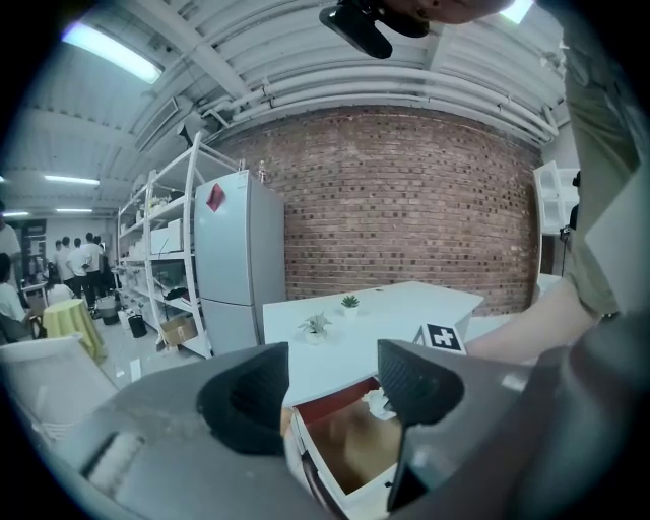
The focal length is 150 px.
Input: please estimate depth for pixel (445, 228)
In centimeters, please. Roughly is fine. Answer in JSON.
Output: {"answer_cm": 109}
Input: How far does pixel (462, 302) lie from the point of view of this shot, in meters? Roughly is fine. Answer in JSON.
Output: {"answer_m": 0.65}
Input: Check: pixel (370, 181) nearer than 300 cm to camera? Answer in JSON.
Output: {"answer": true}
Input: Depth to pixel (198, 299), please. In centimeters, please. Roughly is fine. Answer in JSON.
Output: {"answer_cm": 94}
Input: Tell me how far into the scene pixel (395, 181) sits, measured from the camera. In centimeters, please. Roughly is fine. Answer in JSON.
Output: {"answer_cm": 113}
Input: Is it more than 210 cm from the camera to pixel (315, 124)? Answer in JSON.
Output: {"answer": false}
